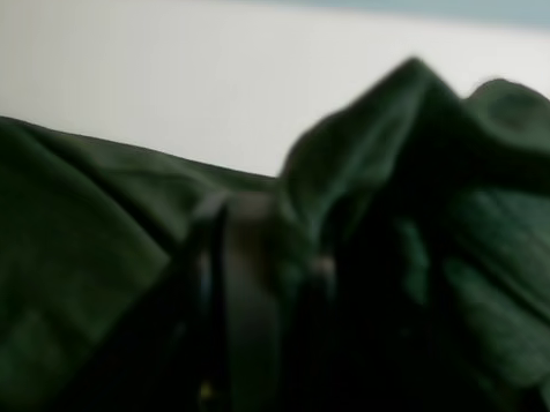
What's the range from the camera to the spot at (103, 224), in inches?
~11.1 in
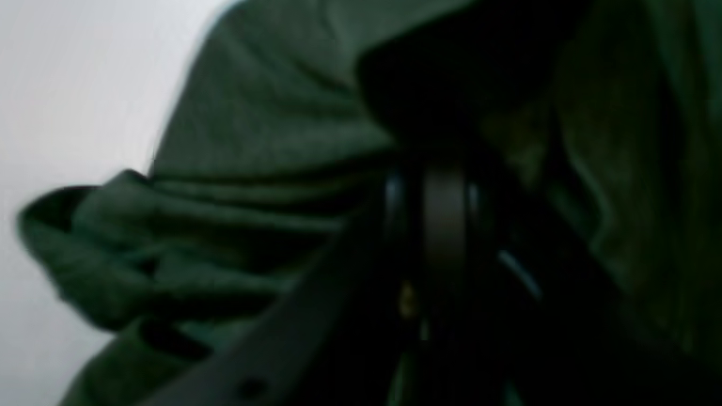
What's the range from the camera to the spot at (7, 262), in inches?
~7.5 in
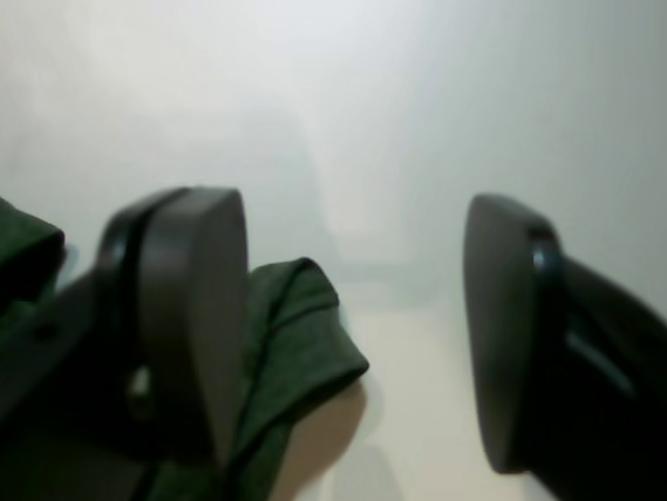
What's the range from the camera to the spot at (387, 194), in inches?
~7.6 in
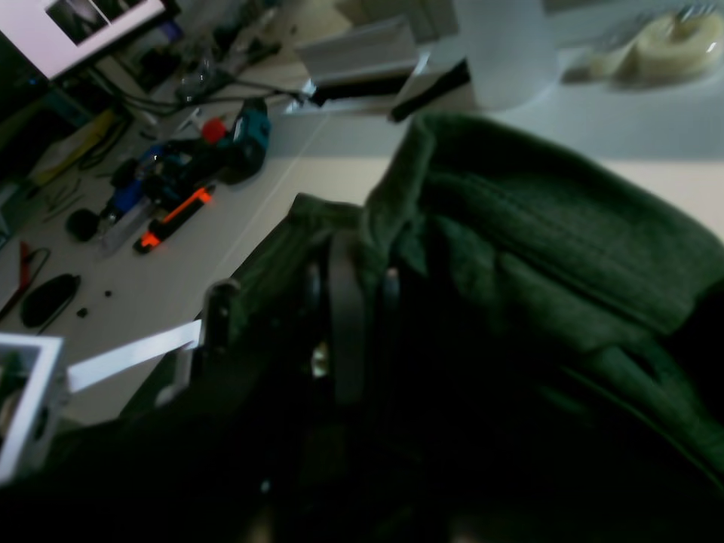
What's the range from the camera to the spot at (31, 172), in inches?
~48.0 in
